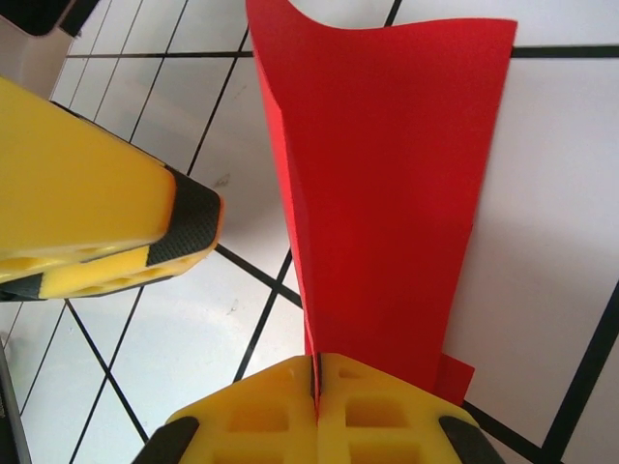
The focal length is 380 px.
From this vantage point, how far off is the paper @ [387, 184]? 4.9 inches
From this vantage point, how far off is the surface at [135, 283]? 4.8 inches
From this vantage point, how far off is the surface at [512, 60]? 4.5 inches
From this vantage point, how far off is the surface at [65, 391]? 10.1 inches
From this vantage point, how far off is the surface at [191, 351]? 7.1 inches
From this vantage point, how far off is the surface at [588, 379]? 3.4 inches
